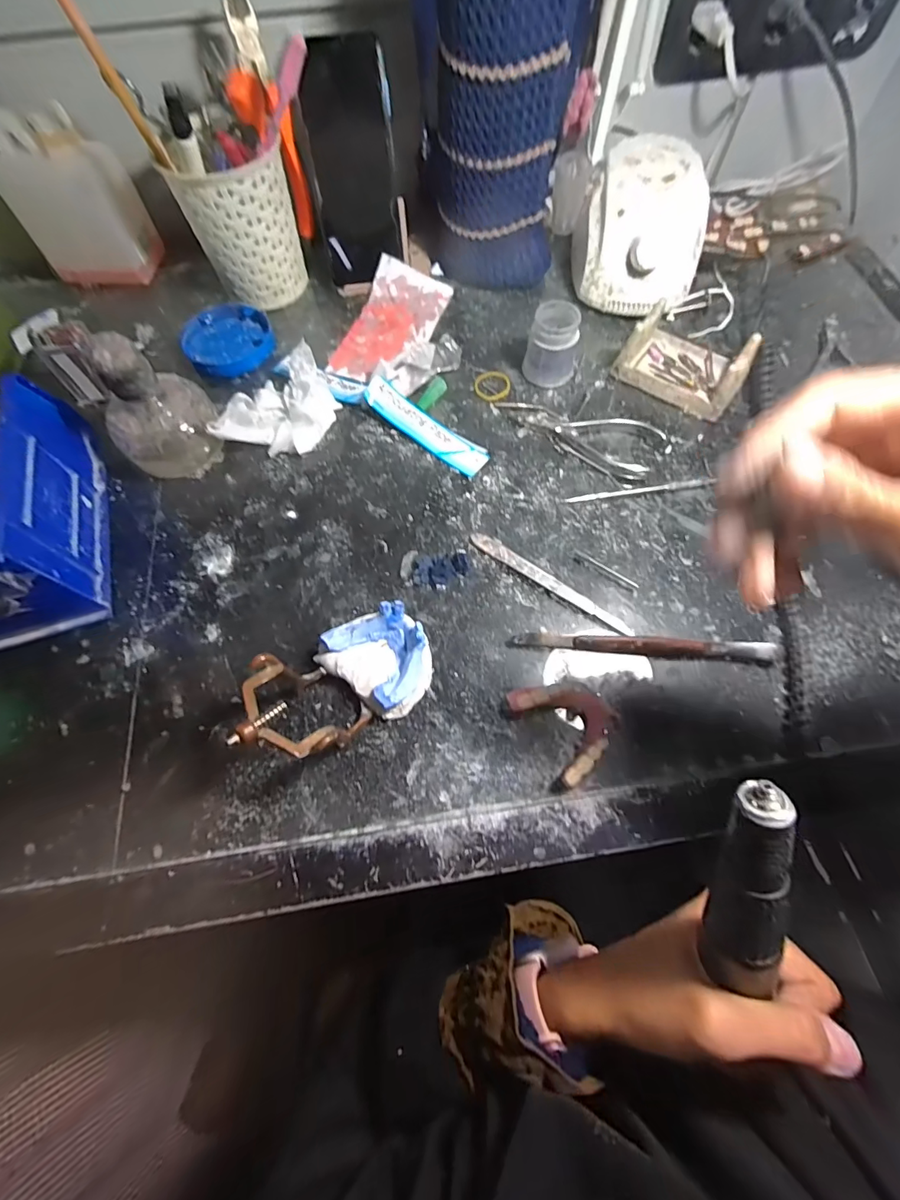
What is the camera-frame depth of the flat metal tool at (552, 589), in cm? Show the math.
Edge pixels: (470, 534), (629, 635)
Physical size parallel to the image plane ≈ 13.4 cm
Size in the image = sqrt((629 - 470)^2 + (635 - 534)^2) = 188 px
Focal length ≈ 450 px
Depth = focal length * physical size / size in the image = 450 * 13.4 / 188 = 32.1 cm
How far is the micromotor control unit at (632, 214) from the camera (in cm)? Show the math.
Edge pixels: (640, 134), (640, 318)
Physical size parallel to the image plane ≈ 17.0 cm
Size in the image = 318 - 134 = 184 px
Depth = focal length * physical size / size in the image = 450 * 17.0 / 184 = 41.6 cm
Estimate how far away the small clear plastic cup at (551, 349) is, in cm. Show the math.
Edge pixels: (562, 299), (544, 389)
Physical size parallel to the image plane ≈ 7.8 cm
Size in the image = sqrt((562 - 544)^2 + (389 - 299)^2) = 92 px
Depth = focal length * physical size / size in the image = 450 * 7.8 / 92 = 38.2 cm
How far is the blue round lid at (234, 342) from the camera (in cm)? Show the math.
Edge pixels: (180, 342), (276, 342)
Physical size parallel to the image plane ≈ 9.1 cm
Size in the image = 276 - 180 = 96 px
Depth = focal length * physical size / size in the image = 450 * 9.1 / 96 = 42.7 cm
